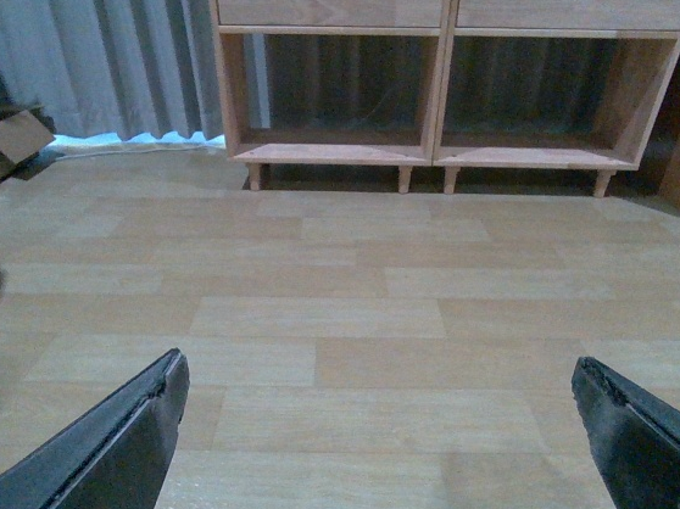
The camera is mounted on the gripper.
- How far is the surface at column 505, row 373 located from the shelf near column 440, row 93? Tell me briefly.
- I get 0.85 meters.
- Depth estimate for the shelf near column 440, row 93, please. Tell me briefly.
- Approximately 1.36 meters.
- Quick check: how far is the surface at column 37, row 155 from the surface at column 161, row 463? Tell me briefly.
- It comes to 2.00 meters.
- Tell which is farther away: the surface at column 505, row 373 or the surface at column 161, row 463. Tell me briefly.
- The surface at column 505, row 373 is the more distant one.
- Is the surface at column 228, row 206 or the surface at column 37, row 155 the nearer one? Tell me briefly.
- The surface at column 228, row 206 is nearer the lens.
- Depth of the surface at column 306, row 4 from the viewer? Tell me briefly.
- 1.24 meters.
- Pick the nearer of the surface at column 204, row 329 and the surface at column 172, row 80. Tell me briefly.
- The surface at column 204, row 329.
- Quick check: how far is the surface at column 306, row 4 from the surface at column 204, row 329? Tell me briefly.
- Roughly 0.86 meters.
